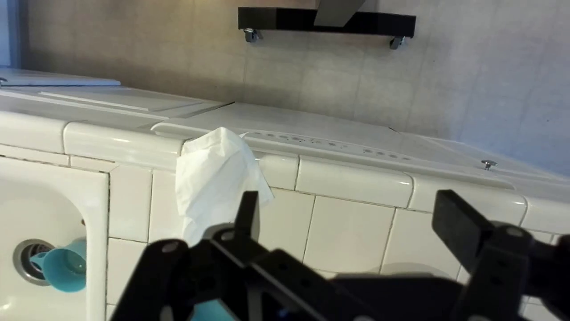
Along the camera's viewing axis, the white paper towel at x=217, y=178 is 395 mm out.
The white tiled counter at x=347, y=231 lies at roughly 452 mm from the camera.
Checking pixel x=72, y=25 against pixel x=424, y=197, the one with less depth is pixel x=424, y=197.
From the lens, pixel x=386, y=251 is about 458 mm away.
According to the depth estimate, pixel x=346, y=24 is 1079 mm from the camera.
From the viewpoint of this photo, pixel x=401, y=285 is 93 mm away.
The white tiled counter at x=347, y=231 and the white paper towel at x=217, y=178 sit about 192 mm from each other.
